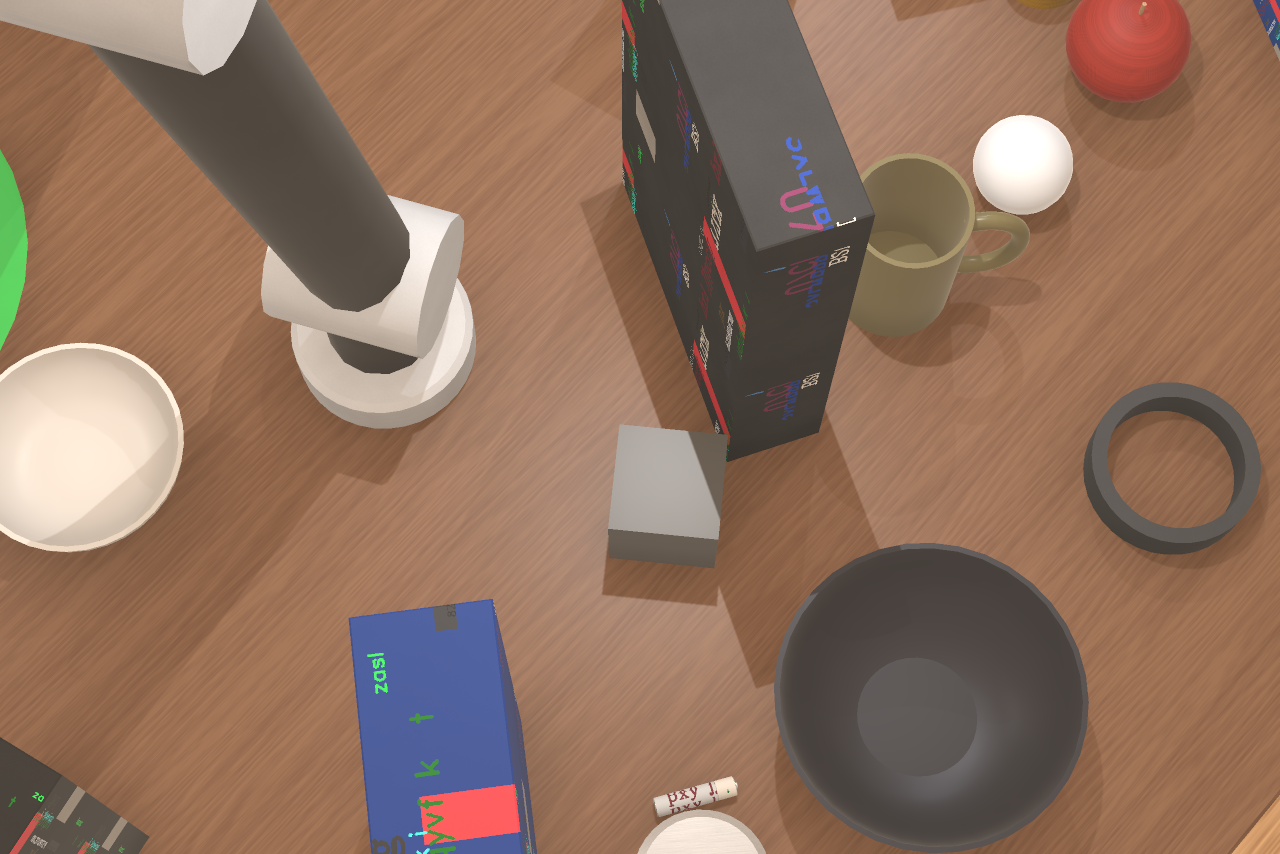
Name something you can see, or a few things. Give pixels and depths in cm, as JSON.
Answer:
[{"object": "bowl", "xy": [931, 697], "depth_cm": 119.6}]

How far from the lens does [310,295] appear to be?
1122 mm

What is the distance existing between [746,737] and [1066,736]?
0.557 feet

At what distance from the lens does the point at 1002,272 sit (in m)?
1.28

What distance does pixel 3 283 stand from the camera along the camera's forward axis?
1254mm

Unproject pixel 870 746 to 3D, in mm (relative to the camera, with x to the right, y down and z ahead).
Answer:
(123, 171, 1187)

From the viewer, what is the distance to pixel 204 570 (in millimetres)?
1220

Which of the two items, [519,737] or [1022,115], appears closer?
[519,737]

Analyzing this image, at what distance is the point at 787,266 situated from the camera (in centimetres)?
98.7

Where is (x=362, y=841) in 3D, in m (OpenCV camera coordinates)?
(-0.147, 0.220, 1.174)

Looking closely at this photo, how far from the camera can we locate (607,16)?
1.33m

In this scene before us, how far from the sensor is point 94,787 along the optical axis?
118.2cm

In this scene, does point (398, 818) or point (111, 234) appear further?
point (111, 234)

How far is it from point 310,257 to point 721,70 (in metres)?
0.20

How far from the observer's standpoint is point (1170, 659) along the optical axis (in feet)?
3.96

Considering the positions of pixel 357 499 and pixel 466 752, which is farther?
pixel 357 499

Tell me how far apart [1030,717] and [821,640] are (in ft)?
0.39

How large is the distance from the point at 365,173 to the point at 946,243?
0.40 meters
